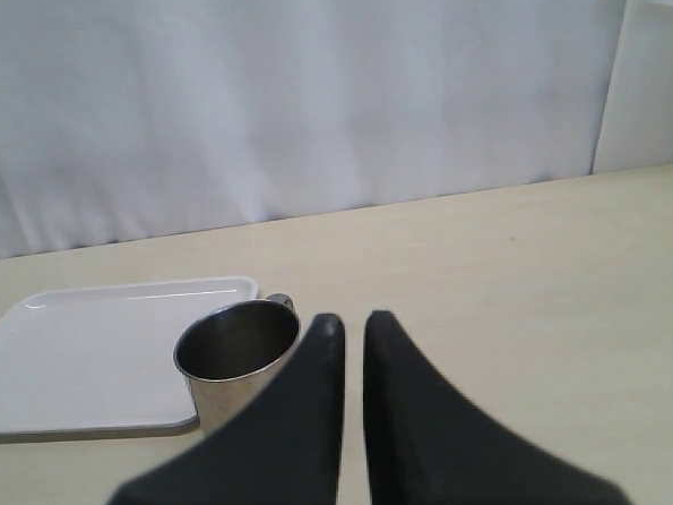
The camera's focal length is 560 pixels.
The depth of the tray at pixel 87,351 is 20.6 in.
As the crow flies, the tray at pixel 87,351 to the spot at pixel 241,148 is 11.5 in.
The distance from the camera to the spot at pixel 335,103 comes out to 25.9 in.
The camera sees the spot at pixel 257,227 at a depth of 28.3 in.
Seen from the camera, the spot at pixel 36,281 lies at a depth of 26.3 in.
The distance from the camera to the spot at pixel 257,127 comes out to 26.3 in.
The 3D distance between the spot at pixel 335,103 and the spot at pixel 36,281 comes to 16.2 in.
